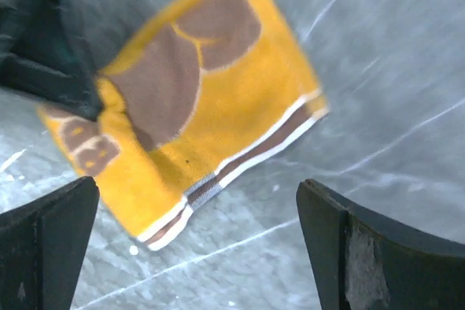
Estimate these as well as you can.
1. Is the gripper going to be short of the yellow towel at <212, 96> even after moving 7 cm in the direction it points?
yep
